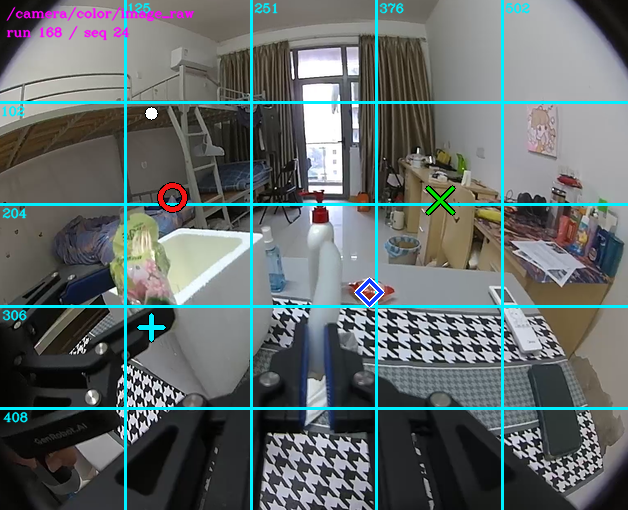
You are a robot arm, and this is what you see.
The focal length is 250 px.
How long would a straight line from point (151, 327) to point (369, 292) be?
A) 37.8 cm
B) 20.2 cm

A

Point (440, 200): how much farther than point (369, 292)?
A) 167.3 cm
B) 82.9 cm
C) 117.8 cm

C

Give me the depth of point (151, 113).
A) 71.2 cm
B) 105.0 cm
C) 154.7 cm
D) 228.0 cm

C

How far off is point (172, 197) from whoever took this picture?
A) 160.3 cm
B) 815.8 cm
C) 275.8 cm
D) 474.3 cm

A

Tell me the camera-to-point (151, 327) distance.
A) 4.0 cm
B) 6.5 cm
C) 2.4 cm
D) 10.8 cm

D

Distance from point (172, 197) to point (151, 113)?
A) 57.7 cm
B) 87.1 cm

B

